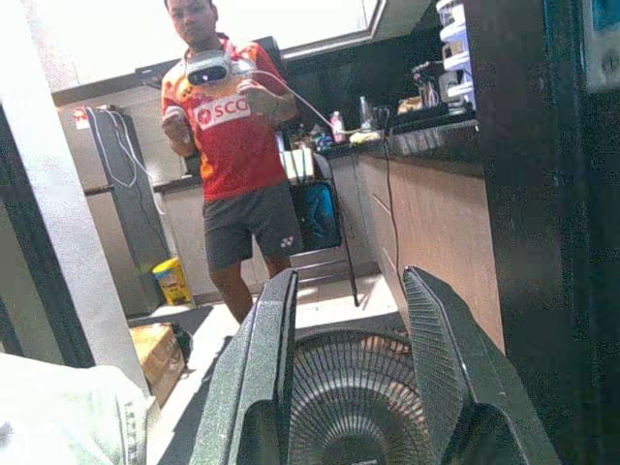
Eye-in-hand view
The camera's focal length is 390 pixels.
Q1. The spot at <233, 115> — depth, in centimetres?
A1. 133.0 cm

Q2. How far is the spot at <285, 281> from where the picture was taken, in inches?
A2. 4.0 in

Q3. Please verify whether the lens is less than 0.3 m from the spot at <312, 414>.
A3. no

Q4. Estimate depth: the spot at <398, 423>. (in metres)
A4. 0.478 m

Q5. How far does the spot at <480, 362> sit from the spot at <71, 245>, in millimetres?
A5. 1219 mm

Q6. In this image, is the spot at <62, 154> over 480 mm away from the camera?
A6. yes

